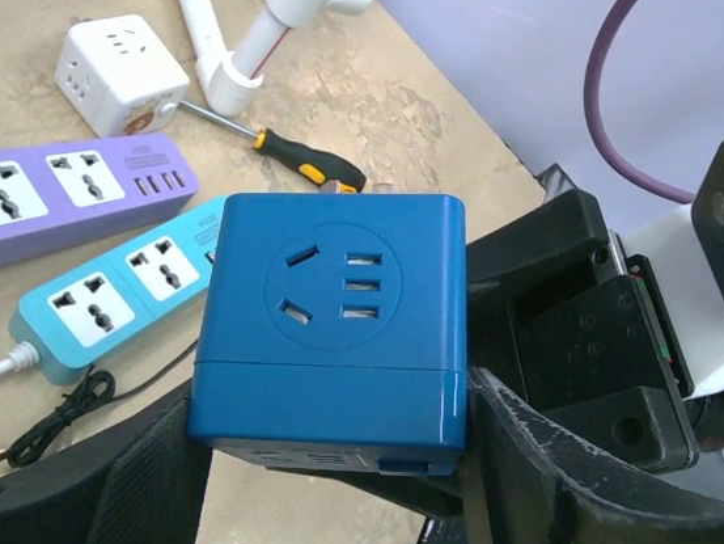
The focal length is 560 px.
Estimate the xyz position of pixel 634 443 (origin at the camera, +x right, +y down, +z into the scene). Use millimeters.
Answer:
(77, 48, 155)

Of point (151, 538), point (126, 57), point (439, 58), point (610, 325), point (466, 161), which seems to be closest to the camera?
point (151, 538)

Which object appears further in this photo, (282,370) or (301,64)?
(301,64)

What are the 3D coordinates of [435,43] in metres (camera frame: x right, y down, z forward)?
(0.098, -0.303, 0.750)

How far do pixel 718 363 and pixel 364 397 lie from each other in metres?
0.12

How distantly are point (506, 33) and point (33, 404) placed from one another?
0.65 m

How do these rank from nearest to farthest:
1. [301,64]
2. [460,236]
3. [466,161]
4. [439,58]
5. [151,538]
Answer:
[151,538] < [460,236] < [301,64] < [466,161] < [439,58]

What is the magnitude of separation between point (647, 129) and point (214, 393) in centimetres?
73.9

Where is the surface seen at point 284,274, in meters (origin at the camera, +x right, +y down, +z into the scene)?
(-0.017, 0.001, 0.123)

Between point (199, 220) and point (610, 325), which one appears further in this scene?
point (199, 220)

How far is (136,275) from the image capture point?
332 mm

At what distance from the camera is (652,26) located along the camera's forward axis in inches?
24.95

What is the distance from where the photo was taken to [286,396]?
4.42 inches

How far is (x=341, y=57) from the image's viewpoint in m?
0.60

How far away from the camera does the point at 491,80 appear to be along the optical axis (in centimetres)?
75.1

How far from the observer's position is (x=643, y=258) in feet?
0.61

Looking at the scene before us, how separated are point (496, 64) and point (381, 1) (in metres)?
0.17

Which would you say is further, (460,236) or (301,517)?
(301,517)

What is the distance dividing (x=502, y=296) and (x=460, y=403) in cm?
10.0

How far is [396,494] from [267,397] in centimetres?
11.4

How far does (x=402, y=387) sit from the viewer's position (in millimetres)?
112

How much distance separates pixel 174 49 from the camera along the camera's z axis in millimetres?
466

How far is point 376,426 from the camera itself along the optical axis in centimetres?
10.9
